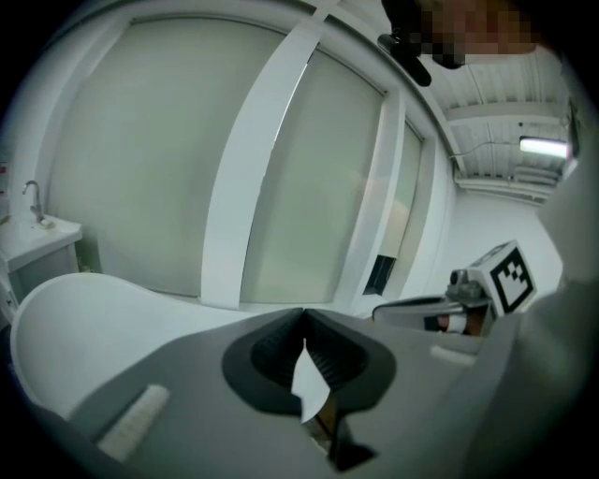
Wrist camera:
Between the surface at <238, 249> and the surface at <270, 232>, the greater distance from the camera belongs to the surface at <270, 232>.
The surface at <236, 207> and the surface at <262, 303> sit about 75.6 centimetres from each other.
Between the surface at <313, 290> and the surface at <291, 252>, the distance is 43.5 centimetres.
From the viewpoint, the surface at <419, 156> is farther than the surface at <262, 303> by approximately 44.3 centimetres.
Depth-wise, of the surface at <236, 207> and the surface at <291, 252>, the nearer is the surface at <236, 207>.
The depth at the surface at <313, 290> is 118.3 centimetres.
The direct distance between the surface at <238, 249> and the surface at <419, 156> works out to 244.0 centimetres.
